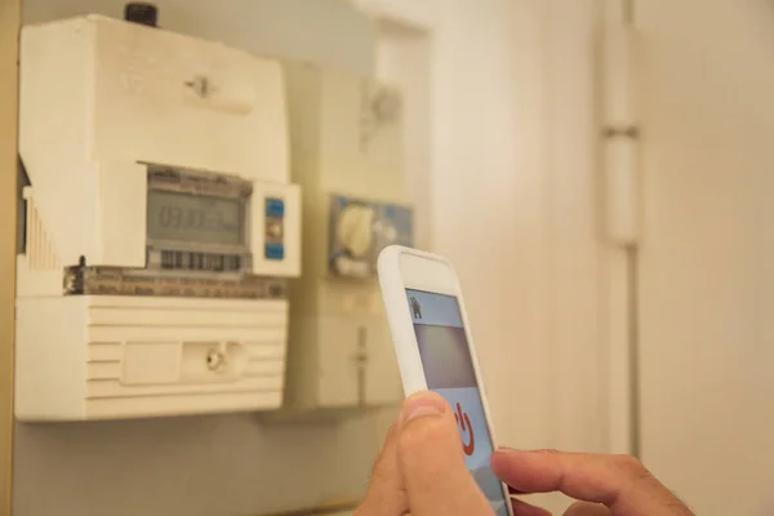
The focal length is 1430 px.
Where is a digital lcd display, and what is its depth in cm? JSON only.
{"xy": [195, 218], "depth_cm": 93.6}
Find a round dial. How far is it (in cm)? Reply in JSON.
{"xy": [356, 230], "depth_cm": 105.2}
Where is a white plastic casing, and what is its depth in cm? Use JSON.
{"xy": [105, 221], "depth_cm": 87.8}
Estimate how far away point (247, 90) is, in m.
0.973
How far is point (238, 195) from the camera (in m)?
0.956
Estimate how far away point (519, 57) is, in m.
1.260
